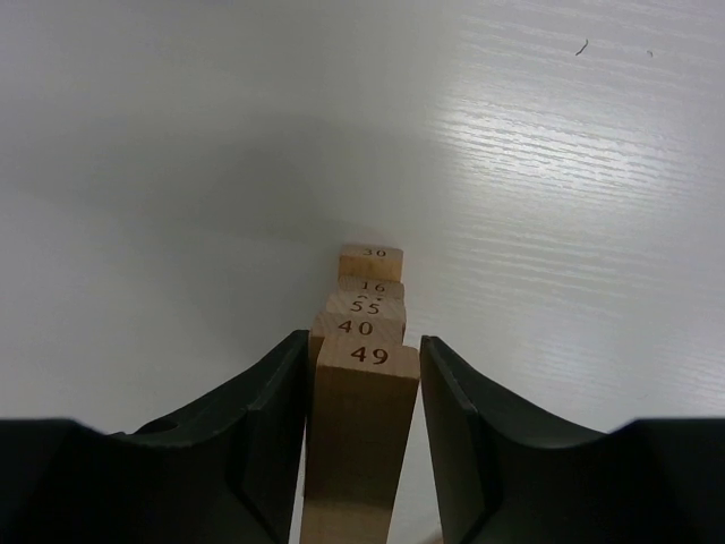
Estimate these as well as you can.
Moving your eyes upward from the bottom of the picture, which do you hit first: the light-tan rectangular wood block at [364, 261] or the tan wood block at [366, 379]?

the tan wood block

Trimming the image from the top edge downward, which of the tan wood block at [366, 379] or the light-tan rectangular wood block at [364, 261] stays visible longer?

the tan wood block

